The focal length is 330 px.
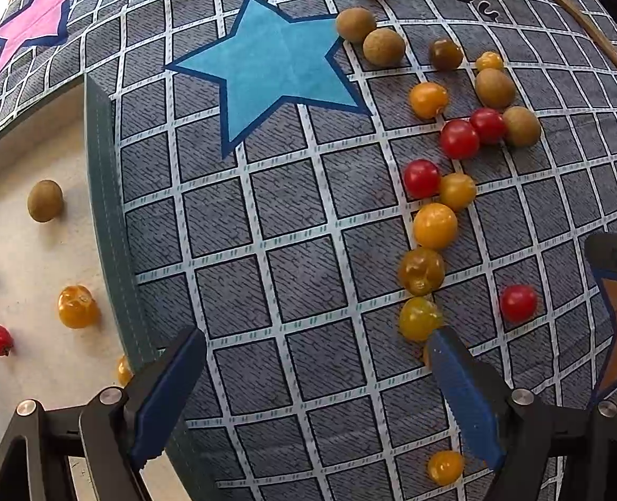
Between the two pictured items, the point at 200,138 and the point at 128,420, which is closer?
the point at 128,420

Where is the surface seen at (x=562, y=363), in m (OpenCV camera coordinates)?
(0.164, 0.075, 0.156)

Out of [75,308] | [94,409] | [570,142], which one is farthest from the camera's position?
[570,142]

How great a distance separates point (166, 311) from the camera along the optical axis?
165 millimetres

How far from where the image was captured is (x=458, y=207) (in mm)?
159

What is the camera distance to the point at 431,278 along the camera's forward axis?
0.485ft

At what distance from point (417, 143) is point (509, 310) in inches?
4.22

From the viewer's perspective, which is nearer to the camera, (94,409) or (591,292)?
(94,409)

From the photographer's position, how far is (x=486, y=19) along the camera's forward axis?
186 millimetres

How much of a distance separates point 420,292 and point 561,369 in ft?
0.41

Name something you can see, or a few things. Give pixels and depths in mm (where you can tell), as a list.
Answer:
- white tray (22, 155)
- longan (44, 200): 151 mm

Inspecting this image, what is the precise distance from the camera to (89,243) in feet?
0.55

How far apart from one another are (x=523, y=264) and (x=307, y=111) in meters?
0.16

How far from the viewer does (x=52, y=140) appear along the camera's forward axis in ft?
0.58

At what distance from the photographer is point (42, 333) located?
0.16 meters

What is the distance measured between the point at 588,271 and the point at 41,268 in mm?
371

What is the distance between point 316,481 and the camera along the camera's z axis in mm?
153

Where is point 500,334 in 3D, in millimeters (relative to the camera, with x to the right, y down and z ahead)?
(109, 49, 160)
